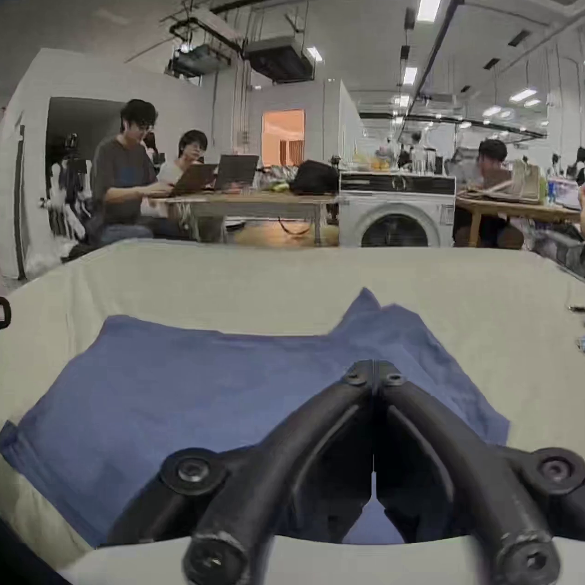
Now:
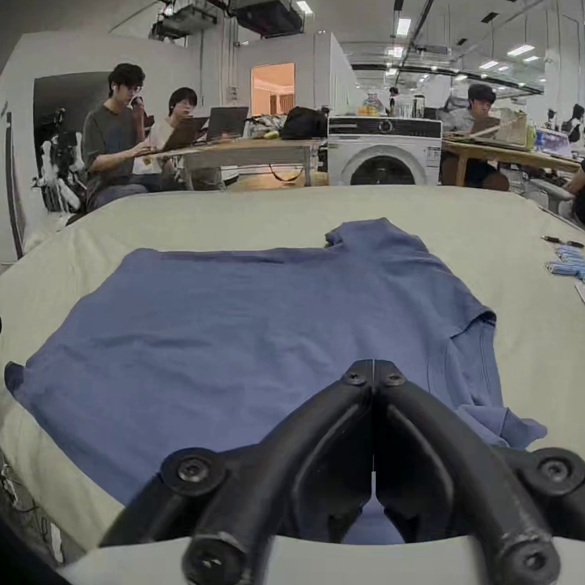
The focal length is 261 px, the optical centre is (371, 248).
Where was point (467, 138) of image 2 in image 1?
[480, 194]
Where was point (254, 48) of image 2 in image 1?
[265, 92]
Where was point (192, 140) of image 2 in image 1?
[201, 185]
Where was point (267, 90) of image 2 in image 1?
[277, 135]
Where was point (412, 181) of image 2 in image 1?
[425, 240]
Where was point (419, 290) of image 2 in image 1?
[452, 390]
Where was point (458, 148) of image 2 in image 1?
[472, 205]
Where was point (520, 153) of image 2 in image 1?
[534, 208]
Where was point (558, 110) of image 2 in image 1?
[561, 153]
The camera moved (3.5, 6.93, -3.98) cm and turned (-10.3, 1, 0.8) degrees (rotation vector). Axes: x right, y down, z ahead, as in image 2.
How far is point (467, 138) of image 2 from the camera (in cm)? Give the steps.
In image 1: (480, 194)
Lens distortion: too large to triangulate
Depth by eye ≈ 123.7 cm
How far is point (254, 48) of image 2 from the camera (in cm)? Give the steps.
In image 1: (265, 92)
Lens distortion: too large to triangulate
Depth by eye ≈ 458.3 cm
